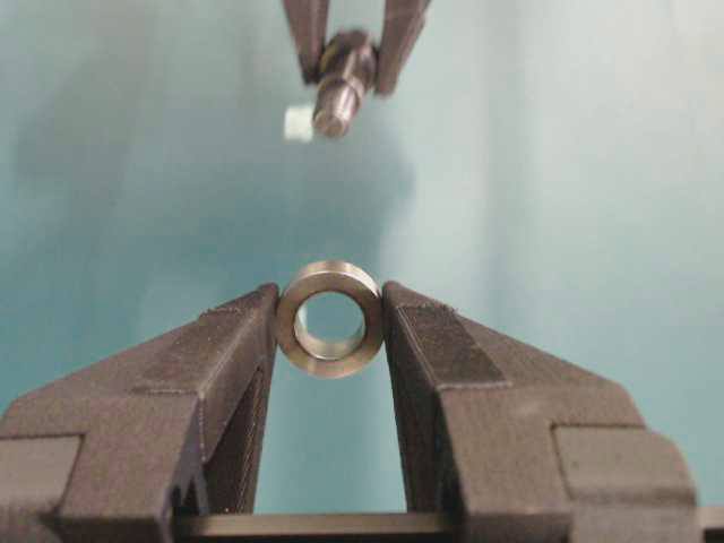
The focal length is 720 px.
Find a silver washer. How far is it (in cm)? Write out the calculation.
Location: (322, 359)
Endpoints: (329, 260), (329, 377)
Span in the image = 377 − 260 = 117 px
Actual span ≈ 2.6 cm
Distance from the camera = focal length × actual span / span in the image = 720 × 2.6 / 117 = 16.0 cm
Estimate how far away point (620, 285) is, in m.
0.269
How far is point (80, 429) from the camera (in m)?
0.076
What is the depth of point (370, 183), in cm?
27.3
